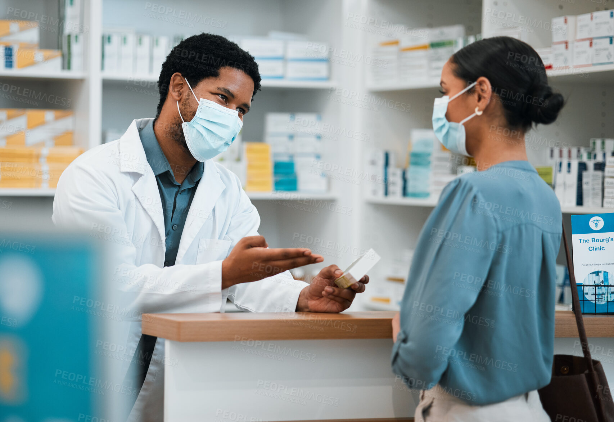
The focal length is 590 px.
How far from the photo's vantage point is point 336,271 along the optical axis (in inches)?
57.9

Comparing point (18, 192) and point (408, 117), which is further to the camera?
point (408, 117)

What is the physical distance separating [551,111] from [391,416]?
738 millimetres

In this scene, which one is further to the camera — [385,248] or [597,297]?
[385,248]

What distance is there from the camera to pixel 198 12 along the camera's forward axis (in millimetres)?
3379

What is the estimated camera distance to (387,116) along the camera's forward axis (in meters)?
3.12

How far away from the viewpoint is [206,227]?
183 cm

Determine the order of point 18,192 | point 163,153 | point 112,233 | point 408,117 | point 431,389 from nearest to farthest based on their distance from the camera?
point 431,389 → point 112,233 → point 163,153 → point 18,192 → point 408,117

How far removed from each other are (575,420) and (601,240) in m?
0.55

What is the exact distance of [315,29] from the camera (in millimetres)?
3326

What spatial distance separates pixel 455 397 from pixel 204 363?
1.62 ft

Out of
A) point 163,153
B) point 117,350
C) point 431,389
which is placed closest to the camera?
point 117,350

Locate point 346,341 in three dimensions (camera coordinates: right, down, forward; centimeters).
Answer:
(9, 28, 128)

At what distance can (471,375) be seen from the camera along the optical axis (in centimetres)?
101

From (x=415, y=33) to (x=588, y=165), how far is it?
3.66 ft

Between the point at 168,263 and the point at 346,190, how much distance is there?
150 cm

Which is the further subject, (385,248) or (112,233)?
(385,248)

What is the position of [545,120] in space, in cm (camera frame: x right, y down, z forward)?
(45, -17, 111)

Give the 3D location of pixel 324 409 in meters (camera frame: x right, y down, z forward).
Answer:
(0.04, 0.43, 1.27)

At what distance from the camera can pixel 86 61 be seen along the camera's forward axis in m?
2.80

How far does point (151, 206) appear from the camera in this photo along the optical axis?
1.69 metres

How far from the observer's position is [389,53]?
3006 millimetres

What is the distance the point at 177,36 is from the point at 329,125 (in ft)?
2.97
